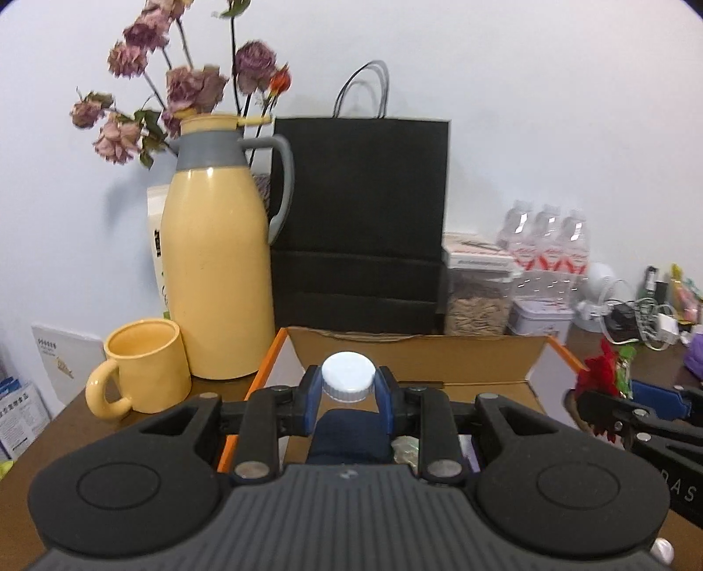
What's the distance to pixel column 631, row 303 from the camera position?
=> That's 519 mm.
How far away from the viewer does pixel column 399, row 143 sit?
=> Somewhere near 413 mm.
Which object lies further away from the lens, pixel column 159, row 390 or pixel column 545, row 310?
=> Pixel column 545, row 310, by depth.
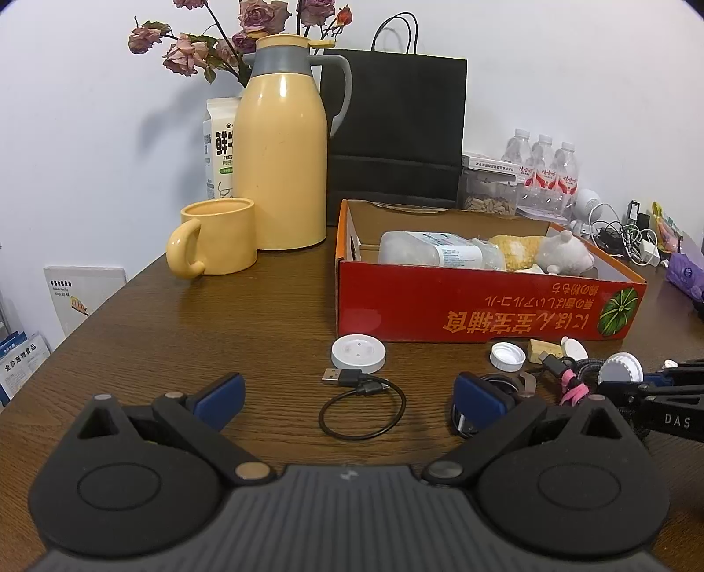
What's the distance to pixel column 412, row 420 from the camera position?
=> That's 194 mm.
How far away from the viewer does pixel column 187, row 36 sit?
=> Somewhere near 337 mm.
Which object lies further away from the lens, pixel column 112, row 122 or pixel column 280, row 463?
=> Pixel column 112, row 122, by depth.
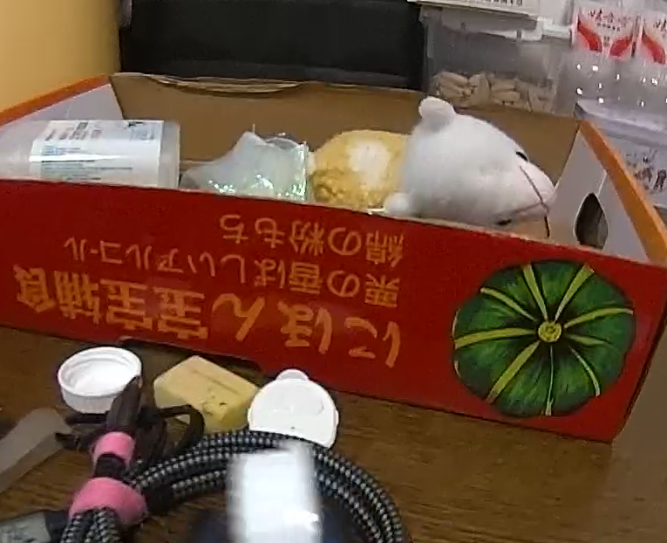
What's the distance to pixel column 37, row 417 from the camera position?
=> That's 182 mm.
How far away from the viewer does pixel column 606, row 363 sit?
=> Somewhere near 197 mm.
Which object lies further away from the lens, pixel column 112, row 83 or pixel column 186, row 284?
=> Pixel column 112, row 83, by depth.
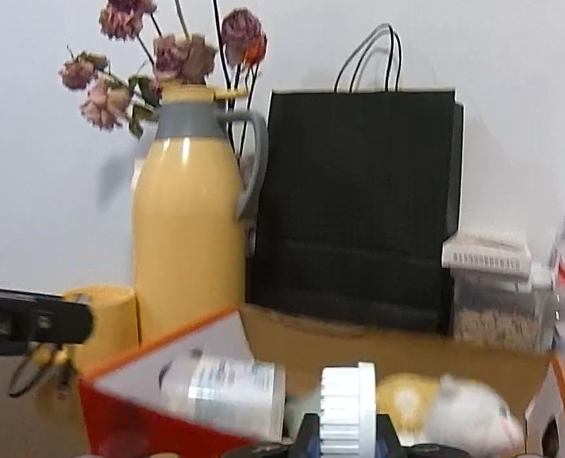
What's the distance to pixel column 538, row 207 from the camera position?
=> That's 577 mm.
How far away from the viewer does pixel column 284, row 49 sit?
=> Somewhere near 733 mm.
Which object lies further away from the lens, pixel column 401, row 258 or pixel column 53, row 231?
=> Pixel column 53, row 231, by depth.
